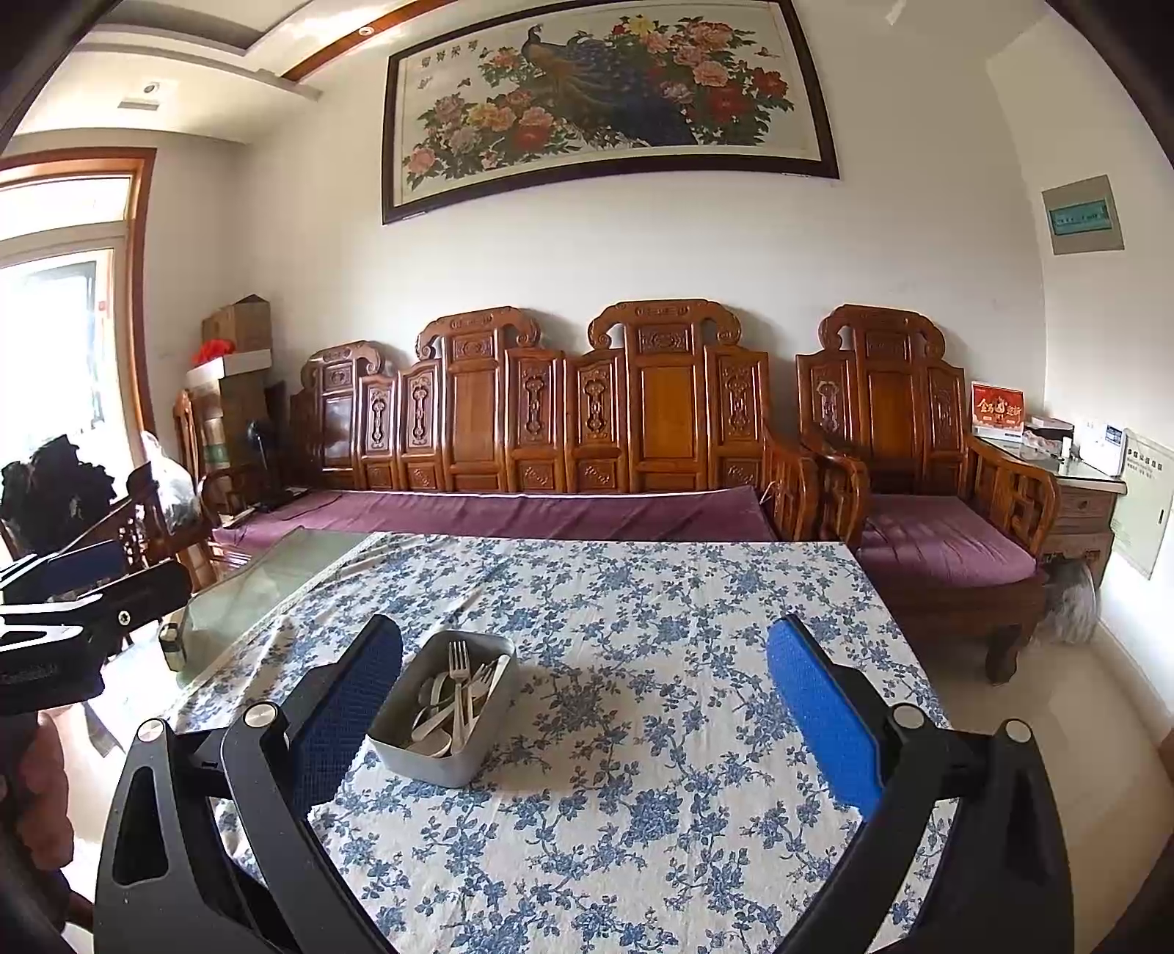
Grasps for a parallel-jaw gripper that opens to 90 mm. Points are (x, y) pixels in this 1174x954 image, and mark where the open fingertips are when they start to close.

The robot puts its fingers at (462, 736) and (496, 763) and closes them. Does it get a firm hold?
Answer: Yes

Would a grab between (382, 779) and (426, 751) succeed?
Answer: Yes

